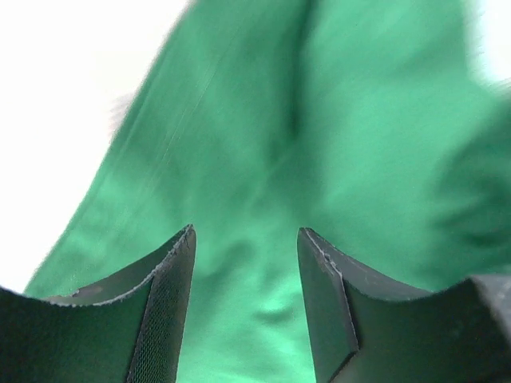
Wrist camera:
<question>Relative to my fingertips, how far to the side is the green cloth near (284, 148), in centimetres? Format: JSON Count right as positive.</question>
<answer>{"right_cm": 2}</answer>
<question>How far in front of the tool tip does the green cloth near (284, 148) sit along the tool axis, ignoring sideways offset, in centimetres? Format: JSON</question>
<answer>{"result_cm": 4}</answer>
